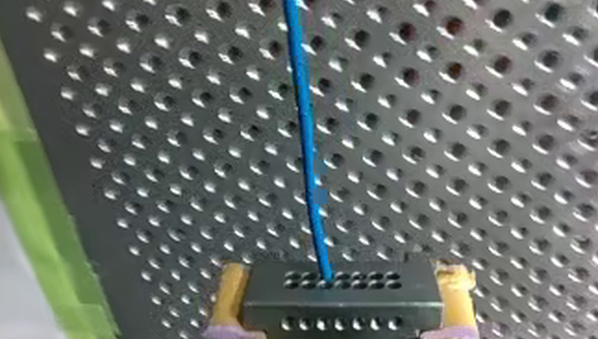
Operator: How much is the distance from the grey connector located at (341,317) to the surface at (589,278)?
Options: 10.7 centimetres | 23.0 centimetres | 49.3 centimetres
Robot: 23.0 centimetres
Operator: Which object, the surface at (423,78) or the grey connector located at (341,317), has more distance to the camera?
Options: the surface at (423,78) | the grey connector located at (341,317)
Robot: the surface at (423,78)
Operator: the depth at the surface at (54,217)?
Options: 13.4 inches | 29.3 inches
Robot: 13.4 inches
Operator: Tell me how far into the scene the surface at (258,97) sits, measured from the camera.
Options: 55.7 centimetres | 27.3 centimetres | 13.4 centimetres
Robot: 27.3 centimetres
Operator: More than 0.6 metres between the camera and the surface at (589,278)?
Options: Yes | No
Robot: No
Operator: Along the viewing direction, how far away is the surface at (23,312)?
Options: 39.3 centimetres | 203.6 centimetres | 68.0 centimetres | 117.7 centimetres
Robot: 39.3 centimetres
